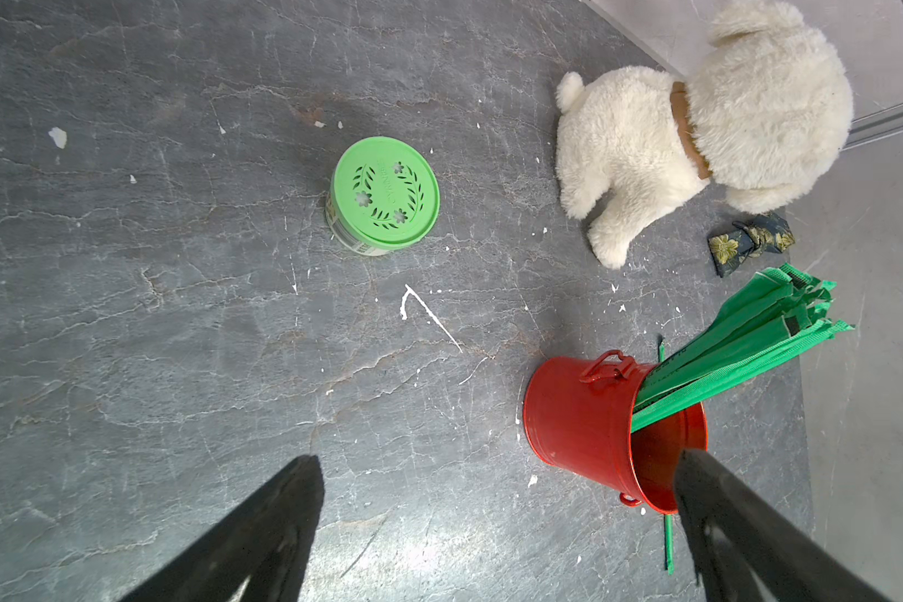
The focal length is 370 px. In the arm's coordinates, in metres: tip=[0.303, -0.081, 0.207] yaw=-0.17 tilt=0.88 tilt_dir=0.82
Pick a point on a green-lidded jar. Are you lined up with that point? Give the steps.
Green-lidded jar: at (381, 209)
Where the gripper would land, going straight down: (343, 406)
Gap right in the picture ≈ 0.002 m
Gap up in the picture ≈ 0.113 m
Picture right, in the arm's axes = (cos(yaw), sin(yaw)) = (cos(-0.17), sin(-0.17)) = (0.986, -0.169)
Picture up, in the arm's axes = (-sin(yaw), cos(yaw)) = (0.169, 0.986)
Move = gap right × picture right + gap up × picture up = 0.002 × (0.986, -0.169) + 0.113 × (0.169, 0.986) = (0.021, 0.111) m
Goal = tip + move = (0.303, -0.081) + (0.021, 0.111) = (0.324, 0.030) m
Length of the move = √(0.021² + 0.111²) = 0.113 m
Lined up (within 0.02 m)? 0.113 ≥ 0.02, so no
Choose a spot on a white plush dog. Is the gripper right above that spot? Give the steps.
White plush dog: at (768, 92)
Where the gripper would land, going straight down: (343, 406)
Gap right in the picture ≈ 0.231 m
Gap up in the picture ≈ 0.201 m
Picture right, in the arm's axes = (cos(yaw), sin(yaw)) = (cos(-0.17), sin(-0.17)) = (0.986, -0.169)
Picture up, in the arm's axes = (-sin(yaw), cos(yaw)) = (0.169, 0.986)
Move = gap right × picture right + gap up × picture up = 0.231 × (0.986, -0.169) + 0.201 × (0.169, 0.986) = (0.262, 0.159) m
Goal = tip + move = (0.303, -0.081) + (0.262, 0.159) = (0.565, 0.078) m
Length of the move = √(0.262² + 0.159²) = 0.306 m
Lined up (within 0.02 m)? 0.306 ≥ 0.02, so no
